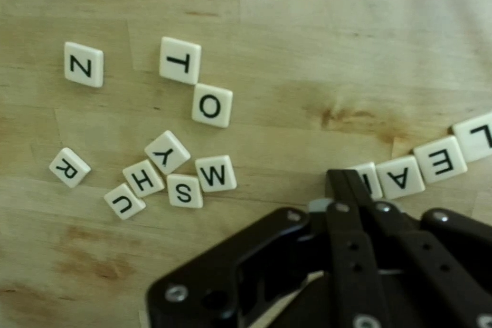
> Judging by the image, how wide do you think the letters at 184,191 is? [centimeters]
about 1.9 centimeters
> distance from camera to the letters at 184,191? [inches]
about 7.5 inches
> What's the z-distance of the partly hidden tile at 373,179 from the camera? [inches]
about 6.7 inches
